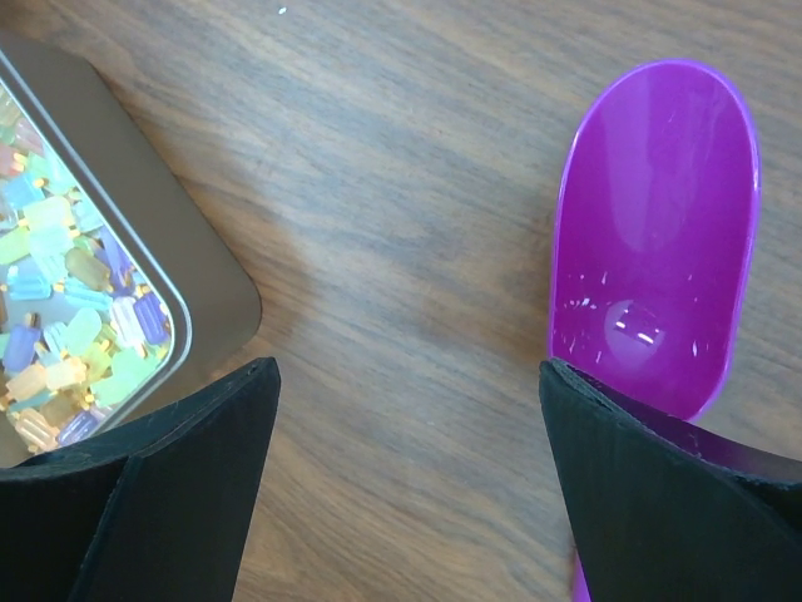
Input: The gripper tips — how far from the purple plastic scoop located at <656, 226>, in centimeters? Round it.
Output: 10 cm, roughly.
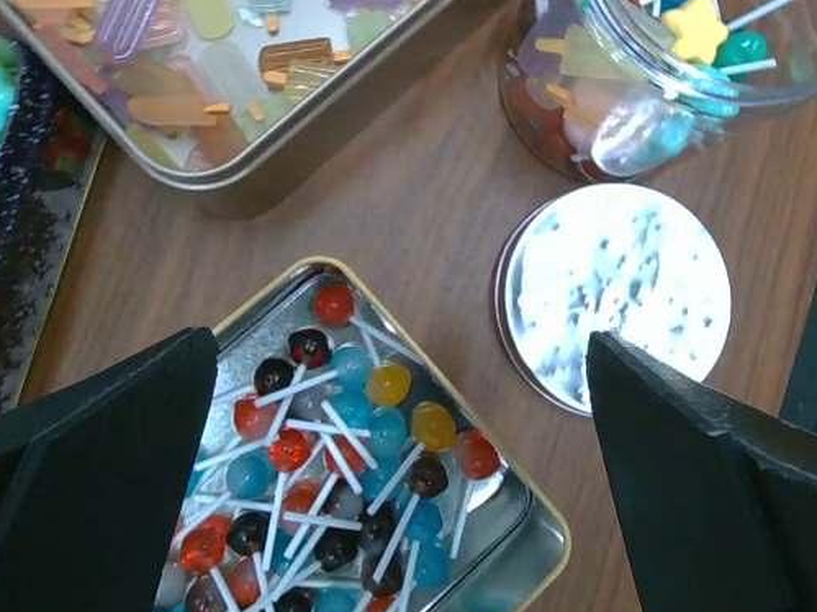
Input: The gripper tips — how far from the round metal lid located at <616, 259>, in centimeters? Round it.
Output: 11 cm, roughly.
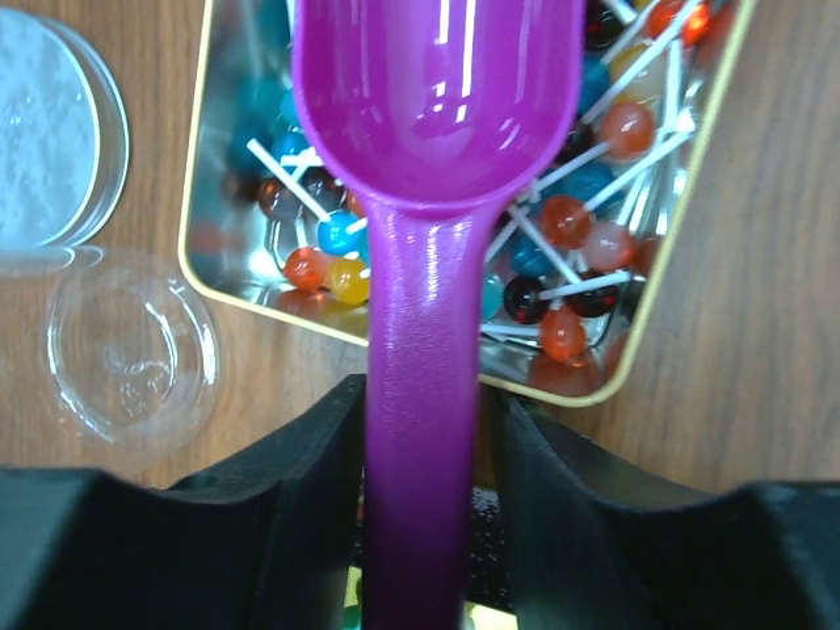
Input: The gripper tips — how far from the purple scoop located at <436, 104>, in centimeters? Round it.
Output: 8 cm, roughly.
